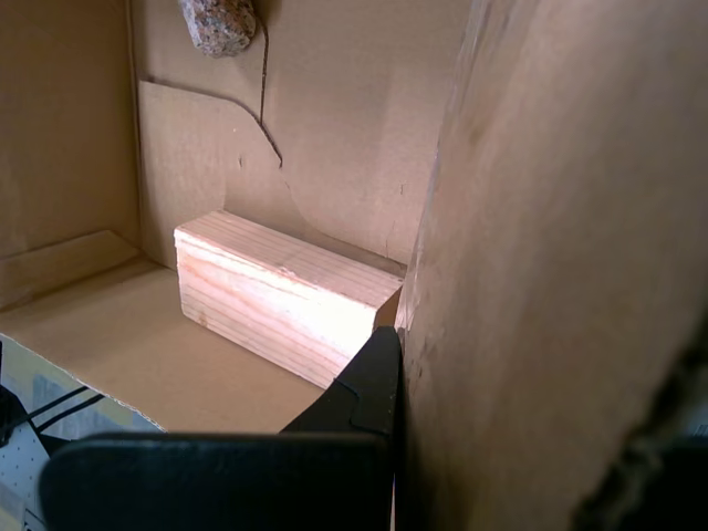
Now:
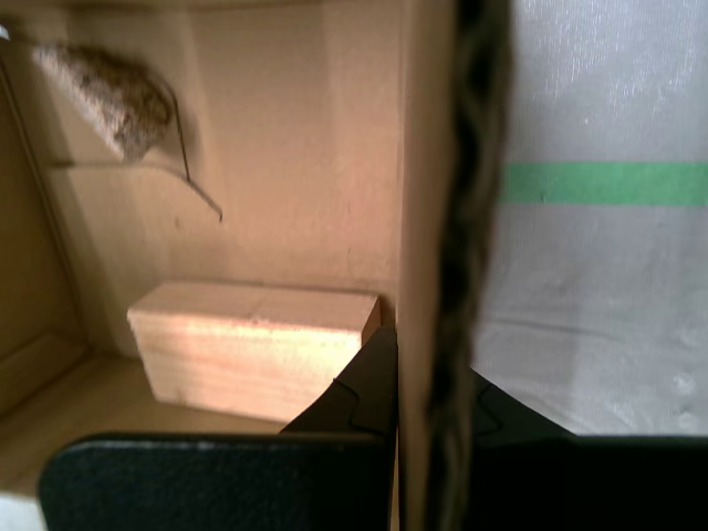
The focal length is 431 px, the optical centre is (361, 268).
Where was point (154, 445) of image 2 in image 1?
on the gripper
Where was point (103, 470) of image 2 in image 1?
on the gripper
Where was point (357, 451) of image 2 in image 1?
on the gripper
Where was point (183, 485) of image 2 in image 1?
on the gripper
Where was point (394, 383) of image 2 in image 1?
on the gripper
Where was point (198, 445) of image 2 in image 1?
on the gripper
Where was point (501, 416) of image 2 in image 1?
on the gripper
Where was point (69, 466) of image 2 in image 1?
on the gripper
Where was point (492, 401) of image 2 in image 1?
on the gripper
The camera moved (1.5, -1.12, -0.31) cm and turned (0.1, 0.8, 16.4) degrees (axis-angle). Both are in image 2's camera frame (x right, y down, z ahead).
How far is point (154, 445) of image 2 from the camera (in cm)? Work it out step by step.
Same point in image 1: it moves with the camera, so can't triangulate
Estimated depth ≈ 3.3 cm
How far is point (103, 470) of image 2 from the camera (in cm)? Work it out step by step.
Same point in image 1: it moves with the camera, so can't triangulate
Estimated depth ≈ 3.4 cm
